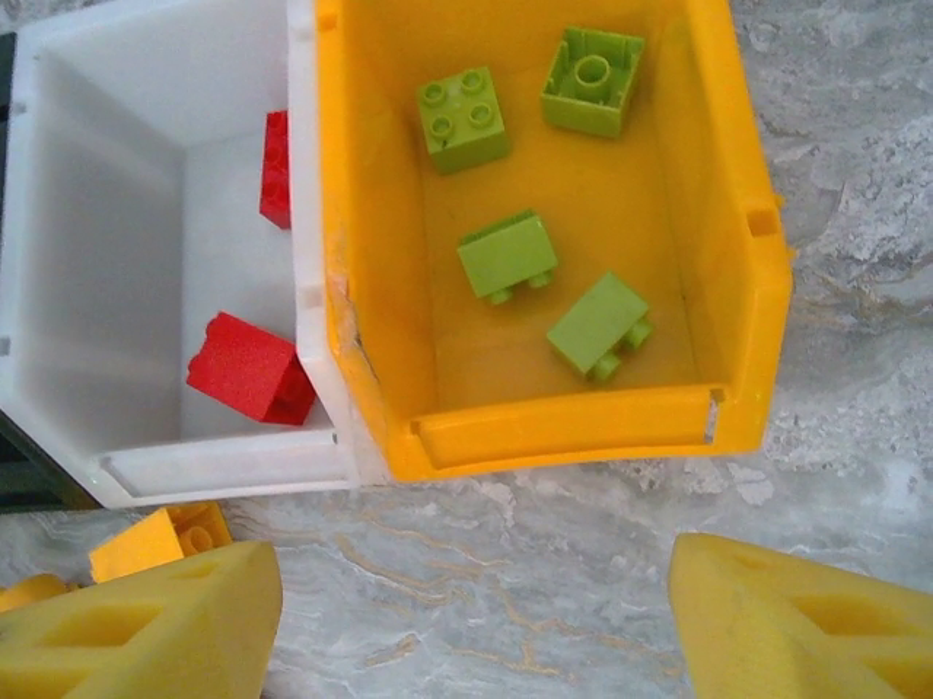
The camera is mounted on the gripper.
Prompt: An instruction says 'move ___ from the yellow lego at pixel (169, 535) to reach the square green brick at pixel (461, 115)' in the camera's view. Which word would make it wrong, right or left? Return JSON.
Response: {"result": "left"}

Prompt: If the image were rotated 180 degrees, which side of the yellow lego at pixel (169, 535) would the square green brick at pixel (461, 115) be on, right or left? Return JSON.
Response: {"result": "left"}

